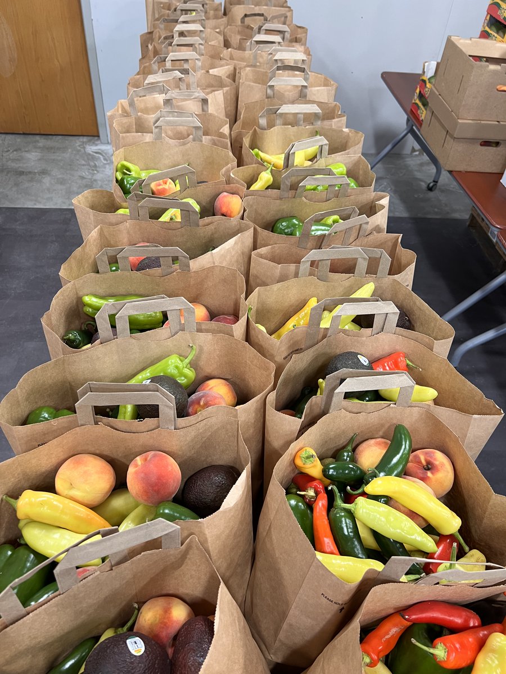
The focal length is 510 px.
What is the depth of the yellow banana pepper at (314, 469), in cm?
88.8
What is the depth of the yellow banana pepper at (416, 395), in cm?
107.4
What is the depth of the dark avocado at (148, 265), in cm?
132.8
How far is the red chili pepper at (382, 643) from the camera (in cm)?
74.1
